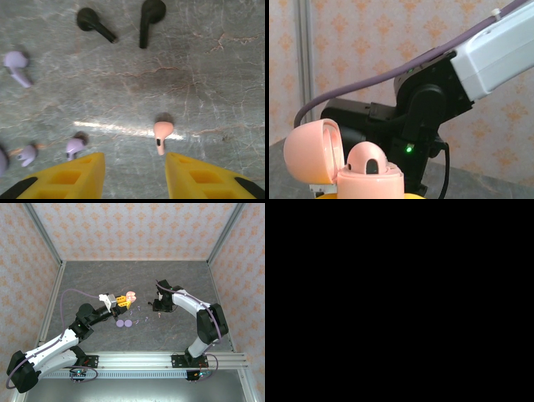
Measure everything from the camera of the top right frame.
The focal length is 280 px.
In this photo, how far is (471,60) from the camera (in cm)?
25.8

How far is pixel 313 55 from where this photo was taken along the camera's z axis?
0.864 meters

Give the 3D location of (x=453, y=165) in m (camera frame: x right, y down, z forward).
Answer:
(0.144, 0.186, 0.784)

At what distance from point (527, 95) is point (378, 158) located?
2.185 ft

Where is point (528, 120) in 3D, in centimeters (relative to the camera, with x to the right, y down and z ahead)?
(29.8, 5.0, 68.7)

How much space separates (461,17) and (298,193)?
0.554 metres

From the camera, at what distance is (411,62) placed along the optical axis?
283 millimetres

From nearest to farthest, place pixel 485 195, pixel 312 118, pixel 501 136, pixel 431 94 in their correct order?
pixel 431 94, pixel 485 195, pixel 501 136, pixel 312 118

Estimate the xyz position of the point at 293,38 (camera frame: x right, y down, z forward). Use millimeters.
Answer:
(-335, -190, 826)

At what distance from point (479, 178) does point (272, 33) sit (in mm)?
671

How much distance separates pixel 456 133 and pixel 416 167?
0.488m

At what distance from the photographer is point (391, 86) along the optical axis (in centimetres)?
79.4

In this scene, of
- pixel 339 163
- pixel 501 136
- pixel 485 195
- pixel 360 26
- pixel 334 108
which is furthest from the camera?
pixel 360 26

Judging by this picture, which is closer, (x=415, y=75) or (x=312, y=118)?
(x=415, y=75)

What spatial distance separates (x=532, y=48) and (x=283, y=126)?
0.766 metres

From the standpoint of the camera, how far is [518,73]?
0.271 m

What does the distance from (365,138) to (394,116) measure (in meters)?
0.038

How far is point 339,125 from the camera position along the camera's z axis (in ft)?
0.917

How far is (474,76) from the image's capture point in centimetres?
26.1

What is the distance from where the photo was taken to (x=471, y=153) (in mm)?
757

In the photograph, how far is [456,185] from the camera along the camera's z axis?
0.646m

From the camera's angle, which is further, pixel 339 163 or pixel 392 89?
pixel 392 89

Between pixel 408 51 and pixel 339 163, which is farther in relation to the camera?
pixel 408 51
